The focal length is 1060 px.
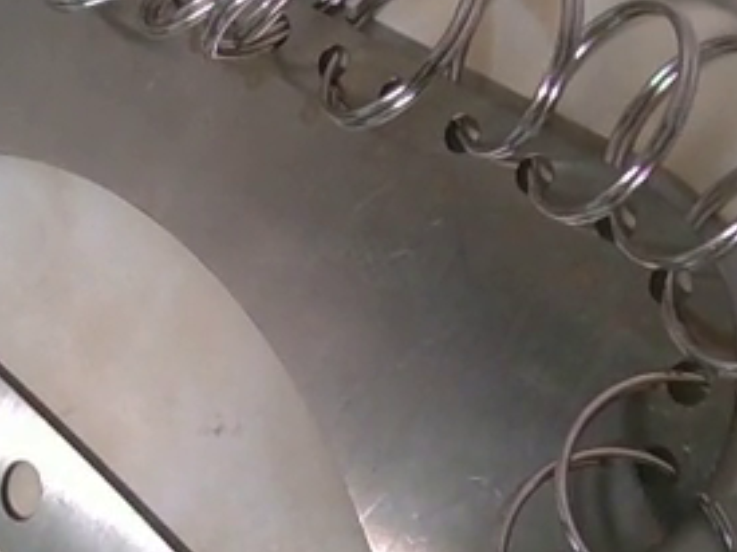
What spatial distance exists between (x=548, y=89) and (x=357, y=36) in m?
0.03

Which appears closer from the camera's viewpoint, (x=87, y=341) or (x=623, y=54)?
(x=623, y=54)

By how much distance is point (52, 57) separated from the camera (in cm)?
15.4

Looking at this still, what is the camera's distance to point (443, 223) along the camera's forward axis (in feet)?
0.38

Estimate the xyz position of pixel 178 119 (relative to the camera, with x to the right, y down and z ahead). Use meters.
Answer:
(-0.025, -0.020, 0.139)

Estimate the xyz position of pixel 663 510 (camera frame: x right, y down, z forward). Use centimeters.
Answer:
(2.8, 2.2, 9.8)

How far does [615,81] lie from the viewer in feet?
0.35

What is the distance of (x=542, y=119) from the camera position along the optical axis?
0.11m

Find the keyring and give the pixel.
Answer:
(443, 296)

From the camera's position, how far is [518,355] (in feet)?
0.36

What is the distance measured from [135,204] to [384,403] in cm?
4.7

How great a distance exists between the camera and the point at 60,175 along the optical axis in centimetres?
15.0

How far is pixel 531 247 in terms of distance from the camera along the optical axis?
11.0 centimetres

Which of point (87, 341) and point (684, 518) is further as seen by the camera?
point (87, 341)

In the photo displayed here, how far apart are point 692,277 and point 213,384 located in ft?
0.20

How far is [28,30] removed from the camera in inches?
6.21

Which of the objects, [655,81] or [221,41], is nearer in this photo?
[655,81]
